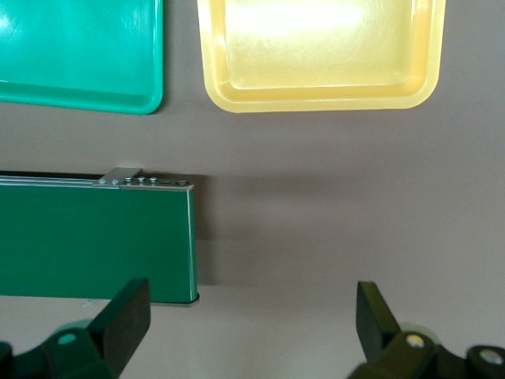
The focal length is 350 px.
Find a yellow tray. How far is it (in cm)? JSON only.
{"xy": [315, 25], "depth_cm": 40.8}
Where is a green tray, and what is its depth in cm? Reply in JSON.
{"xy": [73, 6], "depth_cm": 41.0}
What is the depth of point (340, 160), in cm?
45.3
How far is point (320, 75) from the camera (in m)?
0.42
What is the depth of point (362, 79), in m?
0.42
